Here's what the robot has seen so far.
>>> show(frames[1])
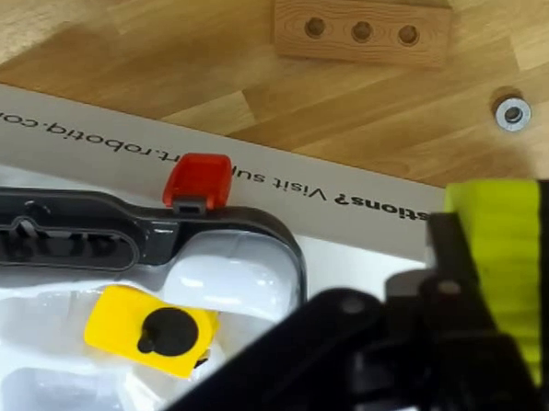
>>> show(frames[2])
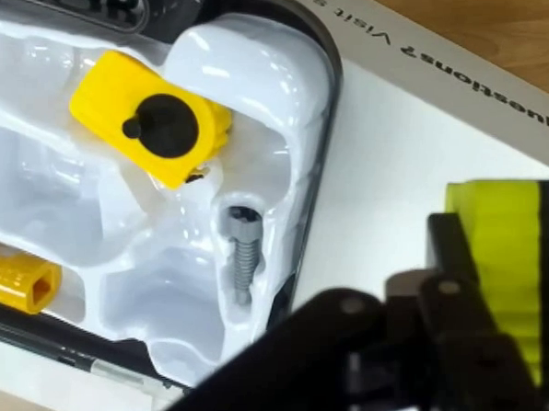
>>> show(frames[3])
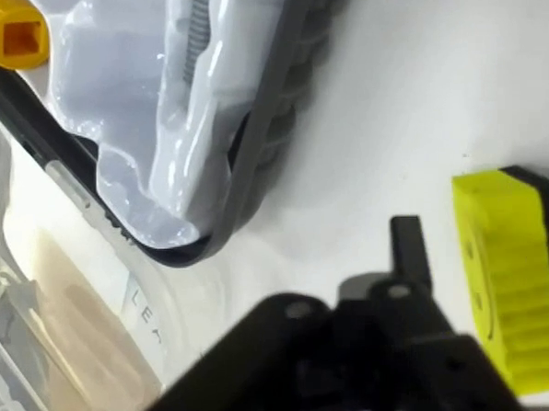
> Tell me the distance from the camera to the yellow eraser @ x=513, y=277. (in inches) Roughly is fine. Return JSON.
{"result_in": 6}
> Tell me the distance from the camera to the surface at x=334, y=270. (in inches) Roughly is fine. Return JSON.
{"result_in": 11}
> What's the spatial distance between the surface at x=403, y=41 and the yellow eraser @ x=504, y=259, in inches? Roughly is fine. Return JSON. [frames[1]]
{"result_in": 12}
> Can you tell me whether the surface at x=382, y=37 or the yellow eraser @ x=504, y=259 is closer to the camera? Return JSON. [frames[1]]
{"result": "yellow eraser @ x=504, y=259"}
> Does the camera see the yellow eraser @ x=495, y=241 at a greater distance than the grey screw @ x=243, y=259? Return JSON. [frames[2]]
{"result": false}
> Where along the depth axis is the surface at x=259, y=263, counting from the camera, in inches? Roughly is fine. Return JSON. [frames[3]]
{"result_in": 12}
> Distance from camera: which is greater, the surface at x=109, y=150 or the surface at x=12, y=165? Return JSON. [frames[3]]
{"result": "surface at x=12, y=165"}
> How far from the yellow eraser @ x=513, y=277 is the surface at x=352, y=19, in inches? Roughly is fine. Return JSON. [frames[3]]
{"result_in": 4}
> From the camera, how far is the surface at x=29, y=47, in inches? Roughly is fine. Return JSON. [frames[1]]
{"result_in": 19}
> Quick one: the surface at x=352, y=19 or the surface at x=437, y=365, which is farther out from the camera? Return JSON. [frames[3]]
{"result": "surface at x=352, y=19"}
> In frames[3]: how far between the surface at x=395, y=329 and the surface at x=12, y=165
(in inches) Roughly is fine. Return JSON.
{"result_in": 16}
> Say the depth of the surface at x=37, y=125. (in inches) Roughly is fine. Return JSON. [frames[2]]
{"result_in": 13}
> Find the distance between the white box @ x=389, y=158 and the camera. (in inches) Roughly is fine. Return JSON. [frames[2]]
{"result_in": 13}
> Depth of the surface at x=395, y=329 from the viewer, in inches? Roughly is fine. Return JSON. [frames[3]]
{"result_in": 4}
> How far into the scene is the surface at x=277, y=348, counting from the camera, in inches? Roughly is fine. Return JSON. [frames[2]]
{"result_in": 4}
